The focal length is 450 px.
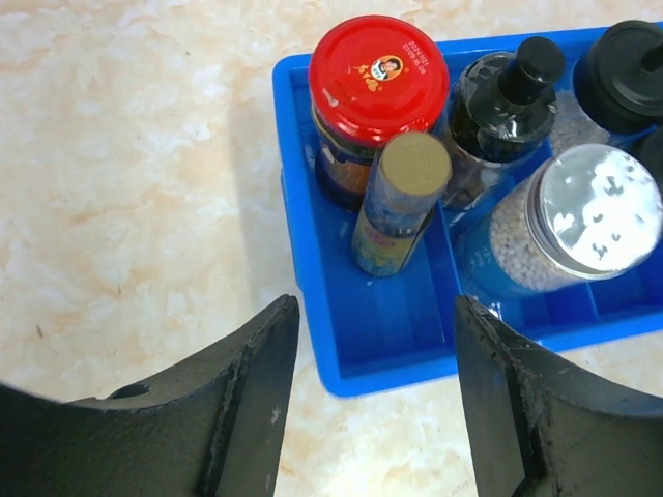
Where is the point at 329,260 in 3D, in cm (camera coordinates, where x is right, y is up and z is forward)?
(0.0, -0.9, 32.5)

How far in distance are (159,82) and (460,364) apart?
32.6cm

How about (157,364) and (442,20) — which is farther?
(442,20)

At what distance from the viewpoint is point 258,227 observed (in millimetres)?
335

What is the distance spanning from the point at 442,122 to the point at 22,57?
1.056ft

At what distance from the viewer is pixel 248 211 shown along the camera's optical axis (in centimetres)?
33.7

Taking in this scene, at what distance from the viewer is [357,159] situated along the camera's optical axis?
23.2cm

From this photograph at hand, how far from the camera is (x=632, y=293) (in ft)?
1.05

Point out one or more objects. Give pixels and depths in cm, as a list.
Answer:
- gold-capped bottle (413, 167): 18.0 cm
- blue tray (392, 375): 23.3 cm
- red-lidded jar (378, 77): 20.4 cm
- black stopper (512, 94): 21.8 cm
- silver-capped shaker (600, 207): 17.7 cm

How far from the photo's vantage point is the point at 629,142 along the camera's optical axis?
0.858ft

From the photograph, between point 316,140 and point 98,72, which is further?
point 98,72

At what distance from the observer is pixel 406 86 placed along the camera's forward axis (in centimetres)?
20.3

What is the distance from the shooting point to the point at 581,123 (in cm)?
26.3

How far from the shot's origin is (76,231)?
33.2 centimetres

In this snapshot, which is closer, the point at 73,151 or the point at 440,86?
the point at 440,86

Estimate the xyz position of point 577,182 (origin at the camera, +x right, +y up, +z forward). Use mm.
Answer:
(104, 28, 180)

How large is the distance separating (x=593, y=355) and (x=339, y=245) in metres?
0.21

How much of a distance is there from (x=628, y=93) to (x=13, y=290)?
1.342ft
